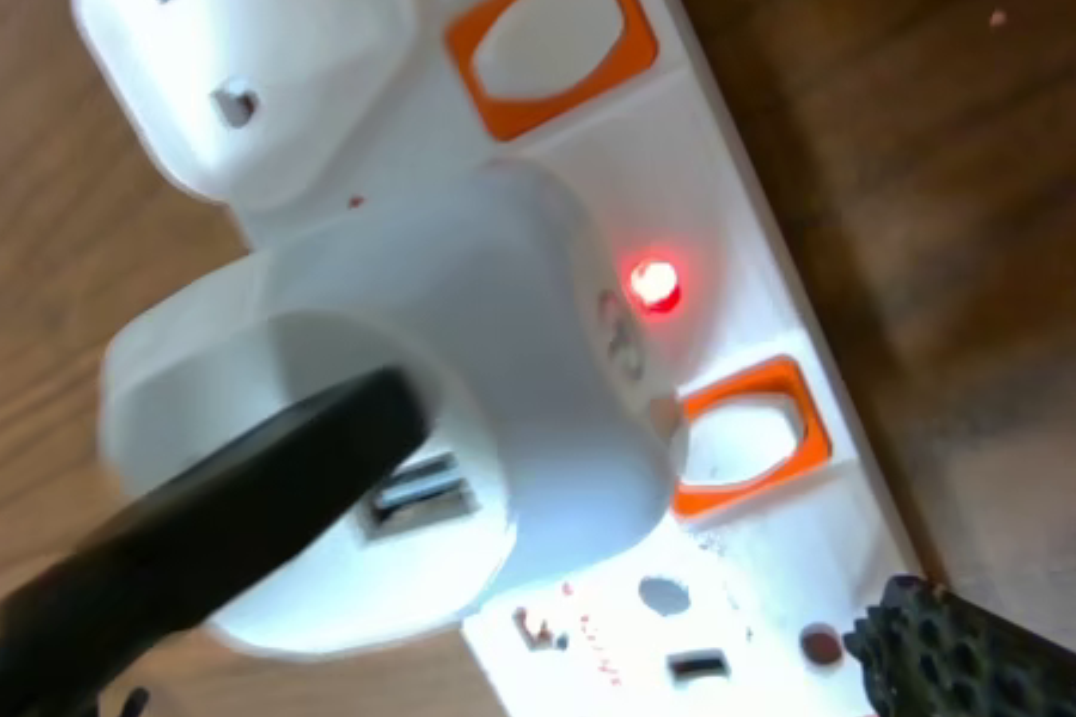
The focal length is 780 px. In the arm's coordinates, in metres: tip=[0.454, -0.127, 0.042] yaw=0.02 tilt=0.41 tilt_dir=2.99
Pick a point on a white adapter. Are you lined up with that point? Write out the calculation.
White adapter: at (450, 285)
Spot straight below the gripper: (568, 486)
Offset right in the image ≈ 0.002 m
Offset up in the image ≈ 0.050 m
Image right, in the arm's axes = (cos(yaw), sin(yaw)) = (cos(0.02), sin(0.02)) = (1.000, 0.020)
Image up, in the arm's axes = (-sin(yaw), cos(yaw)) = (-0.020, 1.000)
Move = offset right × image right + offset up × image up = 0.002 × (1.000, 0.020) + 0.050 × (-0.020, 1.000) = (0.001, 0.050) m
Goal = tip + move = (0.454, -0.127) + (0.001, 0.050) = (0.455, -0.077) m
Distance to move = √(0.001² + 0.050²) = 0.050 m
Lined up (within 0.02 m)? 0.050 ≥ 0.02, so no
